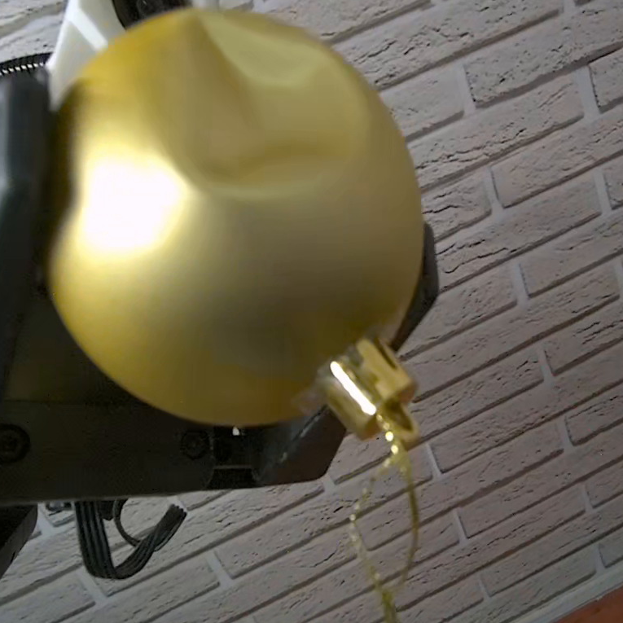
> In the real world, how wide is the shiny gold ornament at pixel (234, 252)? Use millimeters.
roughly 53 millimeters
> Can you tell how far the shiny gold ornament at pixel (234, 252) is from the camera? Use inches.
roughly 2.9 inches
